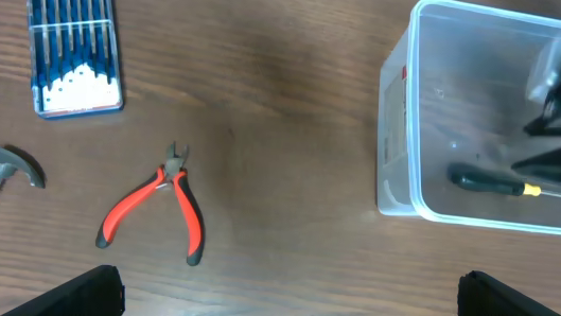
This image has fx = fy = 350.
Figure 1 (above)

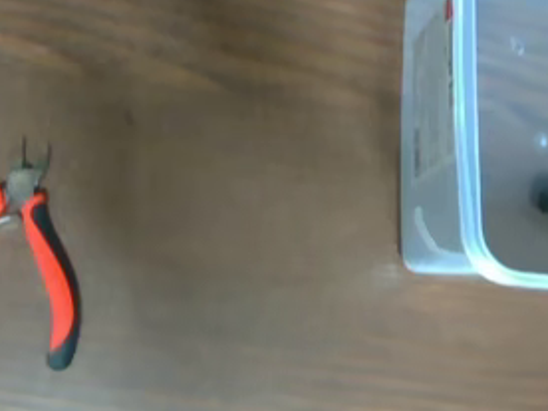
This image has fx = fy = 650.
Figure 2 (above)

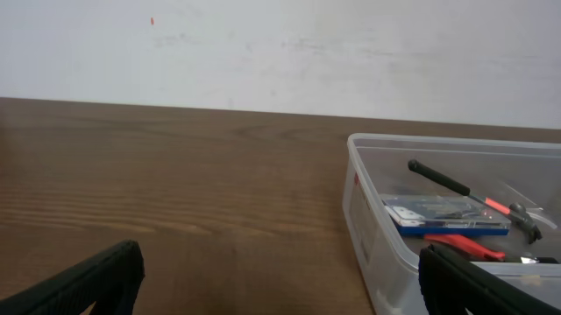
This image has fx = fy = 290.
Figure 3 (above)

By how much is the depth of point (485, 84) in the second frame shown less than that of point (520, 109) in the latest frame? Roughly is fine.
25 cm.
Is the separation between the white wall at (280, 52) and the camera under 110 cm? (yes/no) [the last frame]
Yes.
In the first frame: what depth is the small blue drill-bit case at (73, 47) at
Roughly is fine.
About 33 cm.
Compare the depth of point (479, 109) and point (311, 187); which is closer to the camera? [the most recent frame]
Point (311, 187).
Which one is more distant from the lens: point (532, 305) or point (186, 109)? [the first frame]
Point (186, 109).
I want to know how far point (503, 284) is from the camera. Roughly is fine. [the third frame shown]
About 7 cm.
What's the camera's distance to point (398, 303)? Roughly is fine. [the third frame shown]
About 22 cm.
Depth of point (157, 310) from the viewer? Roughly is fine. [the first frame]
About 29 cm.
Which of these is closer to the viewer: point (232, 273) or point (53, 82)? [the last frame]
Point (232, 273).
